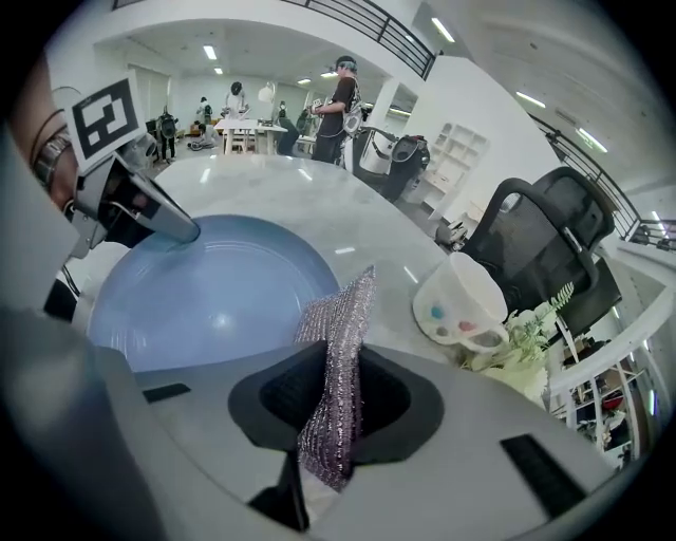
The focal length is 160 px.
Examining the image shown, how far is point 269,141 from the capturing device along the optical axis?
1175 millimetres

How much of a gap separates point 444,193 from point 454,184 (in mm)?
285

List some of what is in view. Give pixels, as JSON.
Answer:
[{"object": "black office chair", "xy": [540, 243]}]

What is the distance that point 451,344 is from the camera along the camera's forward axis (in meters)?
0.18

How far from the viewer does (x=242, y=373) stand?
0.177ft

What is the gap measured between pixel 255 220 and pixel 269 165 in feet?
1.25

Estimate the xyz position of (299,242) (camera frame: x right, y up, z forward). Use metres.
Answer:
(-0.048, 0.027, 0.184)

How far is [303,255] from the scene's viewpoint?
0.18m

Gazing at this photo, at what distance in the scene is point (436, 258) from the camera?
1.099 ft

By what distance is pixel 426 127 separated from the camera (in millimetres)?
2513

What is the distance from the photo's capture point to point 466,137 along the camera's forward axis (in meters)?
2.05

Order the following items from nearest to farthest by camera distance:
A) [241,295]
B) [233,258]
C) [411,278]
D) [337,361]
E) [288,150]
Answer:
[337,361], [241,295], [233,258], [411,278], [288,150]

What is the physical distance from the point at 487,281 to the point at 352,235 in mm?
227

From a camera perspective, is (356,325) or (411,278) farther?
(411,278)

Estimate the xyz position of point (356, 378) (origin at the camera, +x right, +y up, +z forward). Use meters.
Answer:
(0.009, -0.065, 0.080)

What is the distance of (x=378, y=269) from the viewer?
246mm

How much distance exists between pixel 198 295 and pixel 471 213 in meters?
3.38

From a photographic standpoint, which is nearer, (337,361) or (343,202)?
(337,361)
